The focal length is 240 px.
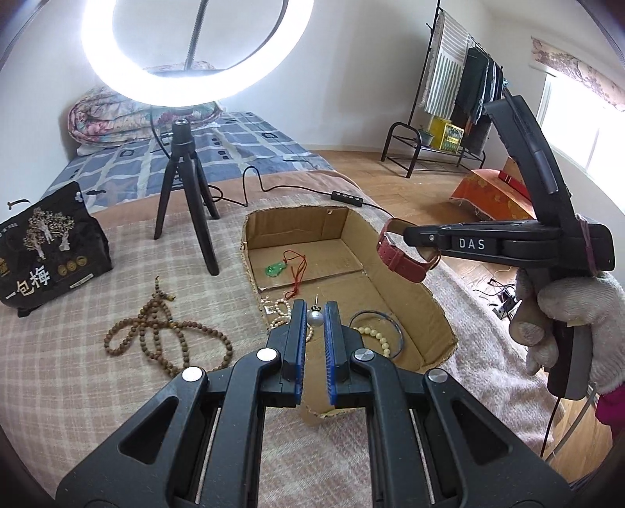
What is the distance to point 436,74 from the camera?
1.327m

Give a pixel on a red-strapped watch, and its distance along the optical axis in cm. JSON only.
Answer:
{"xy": [402, 255], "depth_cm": 18.2}

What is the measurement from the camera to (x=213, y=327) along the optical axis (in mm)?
244

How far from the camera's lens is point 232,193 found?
470 millimetres

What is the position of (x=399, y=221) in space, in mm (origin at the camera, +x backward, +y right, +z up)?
(-224, 84, 24)

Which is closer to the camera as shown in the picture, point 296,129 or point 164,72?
point 164,72

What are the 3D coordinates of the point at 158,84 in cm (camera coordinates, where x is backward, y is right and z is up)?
(-16.7, -15.9, 16.7)

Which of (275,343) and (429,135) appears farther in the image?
(429,135)

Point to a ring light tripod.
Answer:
(188, 186)

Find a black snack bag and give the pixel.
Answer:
(47, 249)

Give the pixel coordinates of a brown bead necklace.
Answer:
[164, 336]

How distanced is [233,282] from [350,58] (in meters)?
1.858

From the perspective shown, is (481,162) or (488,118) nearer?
(488,118)

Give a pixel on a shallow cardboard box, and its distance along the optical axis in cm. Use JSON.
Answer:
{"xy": [425, 308], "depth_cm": 25.1}

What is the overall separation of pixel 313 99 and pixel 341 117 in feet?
0.996

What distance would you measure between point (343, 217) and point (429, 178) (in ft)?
5.958

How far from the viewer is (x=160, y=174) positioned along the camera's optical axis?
0.544m

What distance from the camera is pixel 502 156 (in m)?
2.046

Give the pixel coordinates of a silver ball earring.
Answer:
(315, 317)

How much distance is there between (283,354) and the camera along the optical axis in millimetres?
79

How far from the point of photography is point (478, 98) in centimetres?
142.7

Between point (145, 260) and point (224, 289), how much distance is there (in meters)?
0.140

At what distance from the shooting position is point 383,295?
0.314 metres
